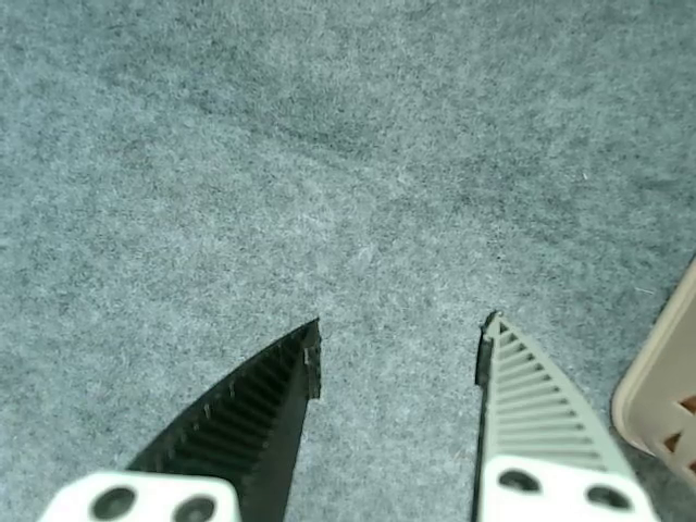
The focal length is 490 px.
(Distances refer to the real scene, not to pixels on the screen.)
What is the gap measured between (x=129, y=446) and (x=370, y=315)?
0.380 feet

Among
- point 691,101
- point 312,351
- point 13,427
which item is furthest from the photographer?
point 13,427

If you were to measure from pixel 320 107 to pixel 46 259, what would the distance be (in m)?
0.126

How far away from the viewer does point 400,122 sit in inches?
7.26

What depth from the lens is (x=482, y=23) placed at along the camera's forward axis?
0.585 ft

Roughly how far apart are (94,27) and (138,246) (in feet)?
0.273

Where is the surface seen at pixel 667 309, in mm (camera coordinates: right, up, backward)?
(123, -19, -190)

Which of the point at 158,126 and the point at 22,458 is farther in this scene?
the point at 22,458

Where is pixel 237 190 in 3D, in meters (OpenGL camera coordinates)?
(-0.042, 0.027, -0.191)

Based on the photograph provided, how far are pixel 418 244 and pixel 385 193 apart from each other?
0.077ft

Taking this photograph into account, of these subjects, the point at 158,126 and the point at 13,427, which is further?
the point at 13,427

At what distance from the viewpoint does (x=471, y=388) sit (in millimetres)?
197

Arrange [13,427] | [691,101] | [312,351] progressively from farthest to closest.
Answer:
[13,427] > [691,101] > [312,351]

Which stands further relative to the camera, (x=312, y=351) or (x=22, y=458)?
(x=22, y=458)

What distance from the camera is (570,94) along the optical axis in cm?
18.0

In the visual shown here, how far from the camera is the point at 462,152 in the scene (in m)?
0.185

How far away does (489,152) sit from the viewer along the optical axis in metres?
0.185

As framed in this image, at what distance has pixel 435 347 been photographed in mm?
196

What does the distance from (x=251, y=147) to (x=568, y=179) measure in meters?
0.120

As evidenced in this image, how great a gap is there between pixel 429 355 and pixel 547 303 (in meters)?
0.050

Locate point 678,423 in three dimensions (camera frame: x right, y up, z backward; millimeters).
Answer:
(111, -54, -164)

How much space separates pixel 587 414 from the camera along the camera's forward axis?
3.61 inches

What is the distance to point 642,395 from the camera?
7.43 inches
